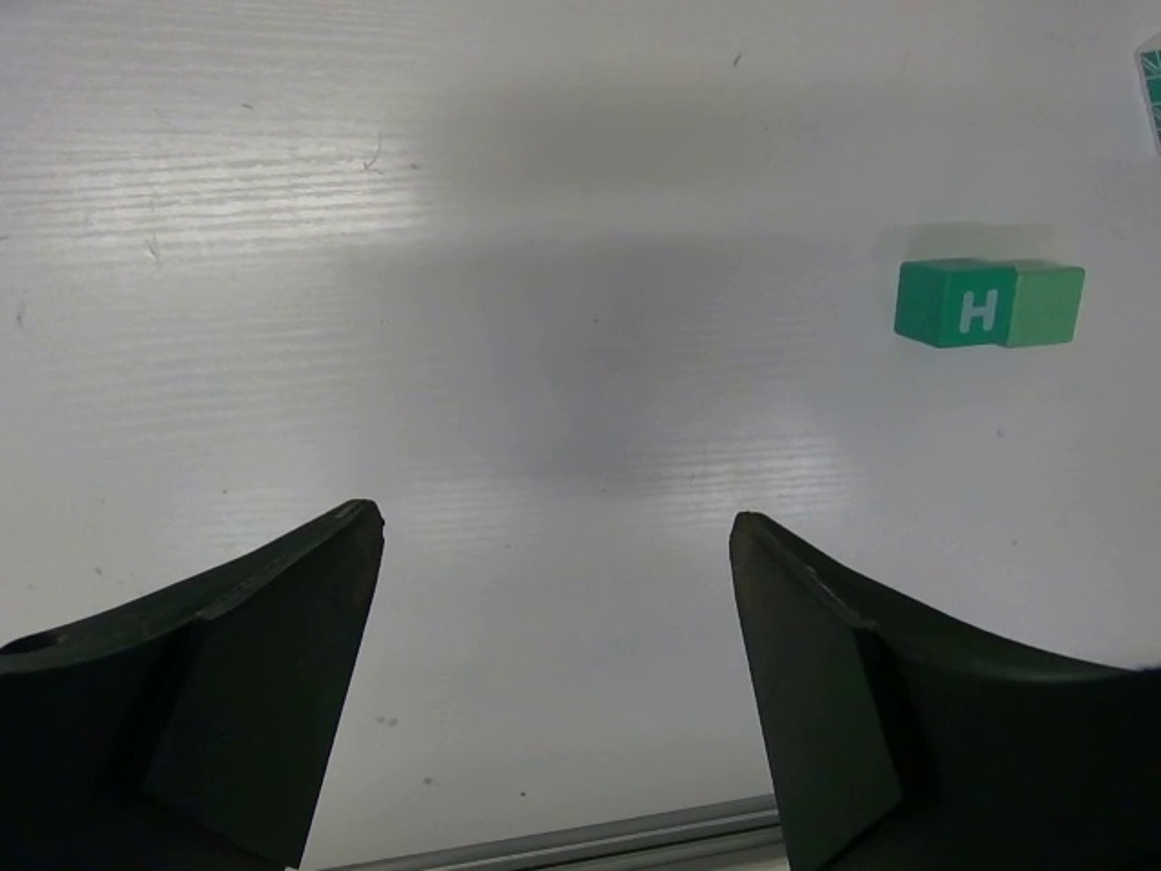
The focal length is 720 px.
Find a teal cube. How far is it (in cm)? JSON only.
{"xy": [953, 303], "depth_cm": 26.5}
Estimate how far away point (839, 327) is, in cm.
29.2
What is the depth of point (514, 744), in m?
0.33
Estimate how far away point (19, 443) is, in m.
0.25
